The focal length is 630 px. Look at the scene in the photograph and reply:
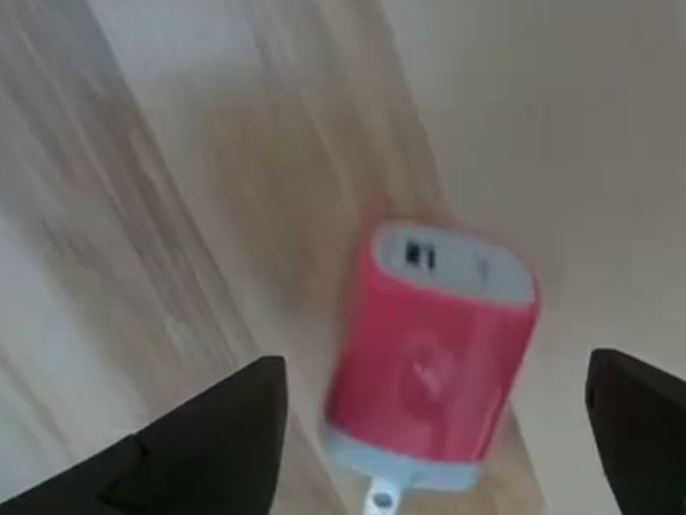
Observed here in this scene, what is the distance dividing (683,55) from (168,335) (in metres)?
0.11

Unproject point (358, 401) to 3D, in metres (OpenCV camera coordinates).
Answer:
(0.003, 0.023, 0.101)

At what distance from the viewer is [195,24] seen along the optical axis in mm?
106

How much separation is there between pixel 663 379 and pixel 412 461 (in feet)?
0.14

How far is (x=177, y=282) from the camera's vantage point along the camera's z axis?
0.13 m

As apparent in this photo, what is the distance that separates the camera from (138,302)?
0.420 ft

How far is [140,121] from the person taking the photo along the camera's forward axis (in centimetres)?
11.3

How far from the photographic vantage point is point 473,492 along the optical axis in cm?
14.5

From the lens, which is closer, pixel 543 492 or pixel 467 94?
pixel 467 94

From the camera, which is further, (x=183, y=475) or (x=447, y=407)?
(x=447, y=407)

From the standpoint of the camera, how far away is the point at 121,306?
5.06 inches

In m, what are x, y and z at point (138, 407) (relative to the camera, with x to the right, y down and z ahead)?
(-0.044, 0.033, 0.139)

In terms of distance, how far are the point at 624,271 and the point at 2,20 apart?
11.9 cm

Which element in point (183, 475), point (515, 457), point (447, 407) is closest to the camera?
point (183, 475)

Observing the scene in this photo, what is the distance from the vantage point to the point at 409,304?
94 millimetres

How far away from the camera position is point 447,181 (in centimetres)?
11.5

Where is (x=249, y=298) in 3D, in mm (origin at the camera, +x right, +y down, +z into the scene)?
(-18, 8, 126)

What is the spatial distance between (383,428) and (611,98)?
0.07 meters

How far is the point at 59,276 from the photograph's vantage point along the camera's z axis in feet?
0.41

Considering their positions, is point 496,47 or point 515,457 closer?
point 496,47

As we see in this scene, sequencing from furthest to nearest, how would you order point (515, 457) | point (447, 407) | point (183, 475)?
point (515, 457)
point (447, 407)
point (183, 475)

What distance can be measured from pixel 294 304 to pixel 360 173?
30mm
